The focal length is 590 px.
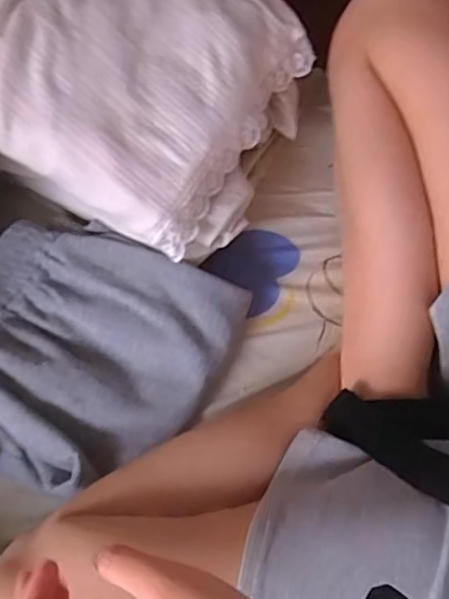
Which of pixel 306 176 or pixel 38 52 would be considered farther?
pixel 306 176

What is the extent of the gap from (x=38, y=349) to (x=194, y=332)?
0.133m

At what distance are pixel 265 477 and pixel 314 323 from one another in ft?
0.569

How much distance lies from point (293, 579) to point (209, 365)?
19.7 cm

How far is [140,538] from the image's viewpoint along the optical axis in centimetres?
39.1

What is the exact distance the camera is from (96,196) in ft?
1.594

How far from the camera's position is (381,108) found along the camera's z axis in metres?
0.500

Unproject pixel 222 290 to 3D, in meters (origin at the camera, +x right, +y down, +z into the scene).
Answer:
(-0.001, -0.006, 0.514)

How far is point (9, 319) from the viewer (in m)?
0.510

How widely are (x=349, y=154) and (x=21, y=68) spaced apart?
0.912ft

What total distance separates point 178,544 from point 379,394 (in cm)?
20.1

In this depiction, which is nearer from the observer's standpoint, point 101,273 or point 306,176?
point 101,273

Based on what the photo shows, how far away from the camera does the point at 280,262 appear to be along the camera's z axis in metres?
0.568

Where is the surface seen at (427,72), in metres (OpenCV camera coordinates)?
(0.164, -0.181, 0.482)

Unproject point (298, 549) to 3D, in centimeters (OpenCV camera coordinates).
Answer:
(4.9, 16.7, 37.7)

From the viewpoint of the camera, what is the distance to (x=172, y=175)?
0.483 metres

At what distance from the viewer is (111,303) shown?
51.4 cm

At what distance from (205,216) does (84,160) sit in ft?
0.351

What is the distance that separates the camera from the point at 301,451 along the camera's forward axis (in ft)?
1.446

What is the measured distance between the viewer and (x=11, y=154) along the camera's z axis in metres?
0.481
